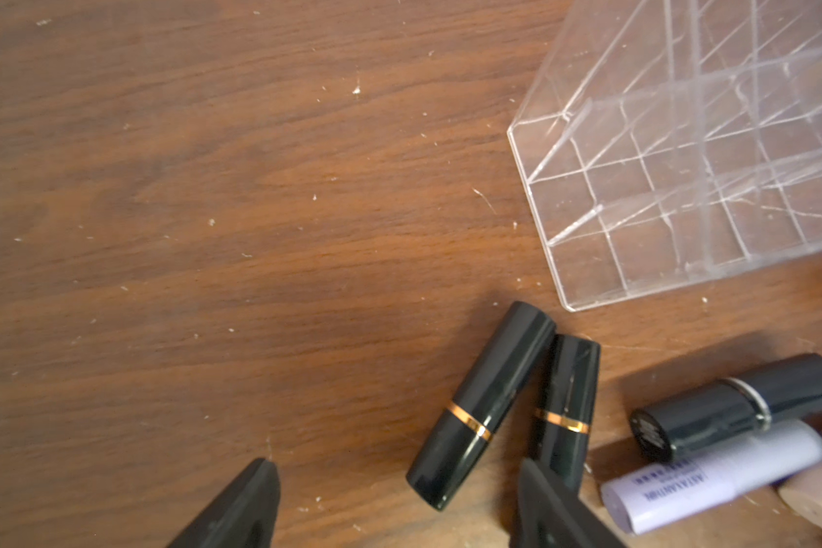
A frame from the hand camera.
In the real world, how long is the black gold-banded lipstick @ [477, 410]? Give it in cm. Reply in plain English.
Taking its longest dimension, the black gold-banded lipstick @ [477, 410] measures about 8.1 cm.

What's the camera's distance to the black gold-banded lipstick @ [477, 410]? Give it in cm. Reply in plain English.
From where the picture was taken, the black gold-banded lipstick @ [477, 410] is about 12.5 cm away.

